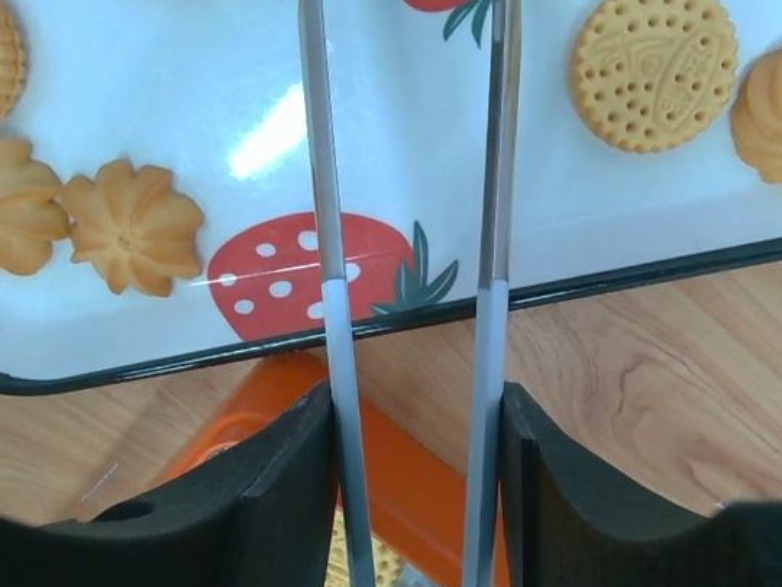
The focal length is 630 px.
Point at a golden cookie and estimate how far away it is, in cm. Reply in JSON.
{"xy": [653, 54], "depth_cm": 17.9}
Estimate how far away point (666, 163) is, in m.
0.194
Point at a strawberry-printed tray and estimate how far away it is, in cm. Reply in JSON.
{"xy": [164, 84], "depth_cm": 18.6}
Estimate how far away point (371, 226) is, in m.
0.200
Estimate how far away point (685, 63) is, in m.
0.180
